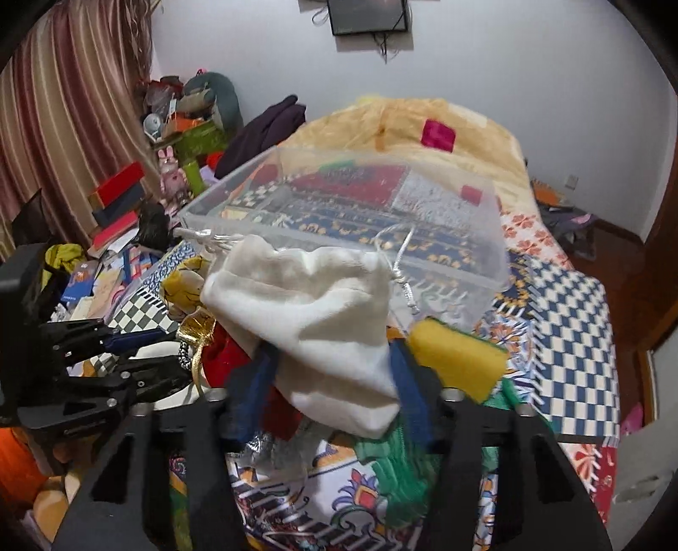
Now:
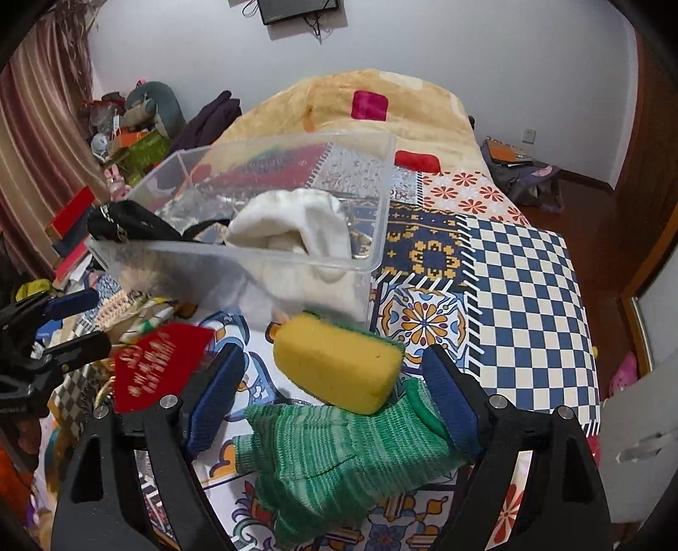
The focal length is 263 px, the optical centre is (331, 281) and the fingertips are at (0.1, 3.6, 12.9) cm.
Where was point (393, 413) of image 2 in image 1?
[493, 404]
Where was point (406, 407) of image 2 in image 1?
[503, 400]
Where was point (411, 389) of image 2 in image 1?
[507, 386]
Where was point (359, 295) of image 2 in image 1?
[475, 309]
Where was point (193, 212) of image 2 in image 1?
[282, 208]
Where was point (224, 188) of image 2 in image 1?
[309, 191]
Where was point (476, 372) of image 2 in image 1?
[539, 383]
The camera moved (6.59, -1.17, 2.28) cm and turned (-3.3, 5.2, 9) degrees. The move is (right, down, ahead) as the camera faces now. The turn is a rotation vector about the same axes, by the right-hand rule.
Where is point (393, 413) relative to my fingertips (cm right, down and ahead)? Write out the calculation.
In image 1: (493, 404)
Lens distortion: too large to triangulate
Estimated depth ~ 11.2 cm
Right of the camera ~ 3.0 cm
Down from the camera ~ 6.3 cm
Offset = (right, down, depth) - fingertips = (3.0, 6.3, 11.2) - (0.1, 3.6, 12.9) = (2.9, 2.7, -1.7) cm
Would closing now pinch that exact spot? no
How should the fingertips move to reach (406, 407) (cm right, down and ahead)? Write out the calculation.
In image 1: (503, 400)
Lens distortion: too large to triangulate
Estimated depth ~ 11.2 cm
Right of the camera ~ 3.6 cm
Down from the camera ~ 6.1 cm
Offset = (right, down, depth) - fingertips = (3.6, 6.1, 11.2) - (0.1, 3.6, 12.9) = (3.5, 2.5, -1.7) cm
Would closing now pinch that exact spot? no
